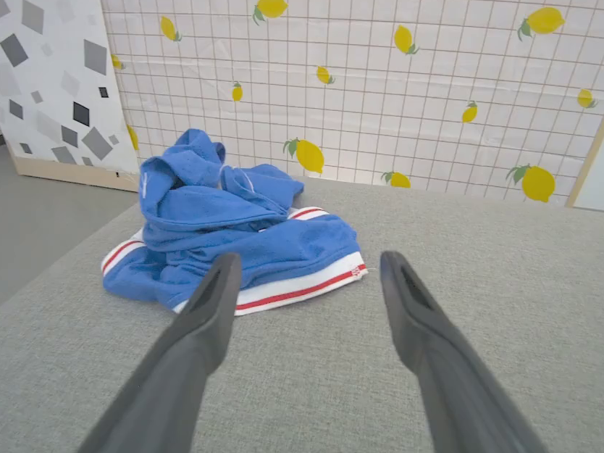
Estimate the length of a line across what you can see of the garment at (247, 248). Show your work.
True size: about 15.6 cm
Edge pixels: (140, 205), (338, 286)
Size in pixels = sqrt((338 - 140)^2 + (286 - 205)^2) = 214 px
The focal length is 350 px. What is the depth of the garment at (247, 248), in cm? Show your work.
Depth = focal length * true size / size in pixels = 350 * 15.6 / 214 = 25.5 cm
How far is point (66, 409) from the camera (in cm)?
19.5
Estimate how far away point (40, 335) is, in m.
0.24
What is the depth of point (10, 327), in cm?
25.2
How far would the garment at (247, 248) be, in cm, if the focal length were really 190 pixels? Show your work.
Depth = focal length * true size / size in pixels = 190 * 15.6 / 214 = 13.9 cm
